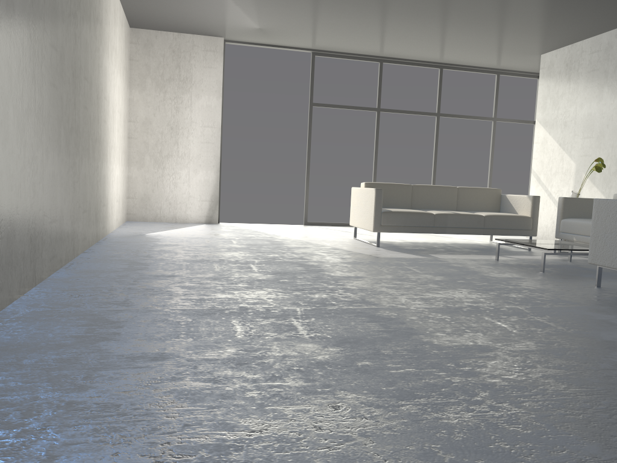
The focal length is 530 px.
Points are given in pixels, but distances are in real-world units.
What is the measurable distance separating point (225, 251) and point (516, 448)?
3.52 meters

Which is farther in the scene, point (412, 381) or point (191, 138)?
point (191, 138)

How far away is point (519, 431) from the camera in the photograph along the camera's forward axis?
1.35 m

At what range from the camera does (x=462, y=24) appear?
20.0 ft

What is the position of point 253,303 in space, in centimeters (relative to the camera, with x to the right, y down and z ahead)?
(-27, 36, 264)

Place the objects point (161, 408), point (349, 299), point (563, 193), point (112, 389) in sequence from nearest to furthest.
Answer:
point (161, 408) → point (112, 389) → point (349, 299) → point (563, 193)

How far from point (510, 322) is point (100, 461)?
1.94 metres

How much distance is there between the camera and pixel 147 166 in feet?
23.3

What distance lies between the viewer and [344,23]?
6.29 metres

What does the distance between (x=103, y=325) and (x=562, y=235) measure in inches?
193

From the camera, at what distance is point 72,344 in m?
1.87

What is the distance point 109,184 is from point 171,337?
3.85 meters

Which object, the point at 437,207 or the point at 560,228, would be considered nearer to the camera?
the point at 560,228

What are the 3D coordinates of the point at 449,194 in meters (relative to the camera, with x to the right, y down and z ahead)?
(1.63, -0.43, 6.15)

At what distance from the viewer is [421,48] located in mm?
7230

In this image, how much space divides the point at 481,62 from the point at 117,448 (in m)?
7.91

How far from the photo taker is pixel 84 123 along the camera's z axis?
13.2 feet

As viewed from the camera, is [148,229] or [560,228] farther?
[148,229]

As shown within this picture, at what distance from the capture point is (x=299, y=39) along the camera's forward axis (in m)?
7.06

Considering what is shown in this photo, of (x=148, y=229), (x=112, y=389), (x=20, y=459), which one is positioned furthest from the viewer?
(x=148, y=229)

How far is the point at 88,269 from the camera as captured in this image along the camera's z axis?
338 cm

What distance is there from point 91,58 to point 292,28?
2.99 meters

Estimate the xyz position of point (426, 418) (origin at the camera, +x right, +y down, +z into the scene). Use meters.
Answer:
(0.31, 0.49, 1.40)
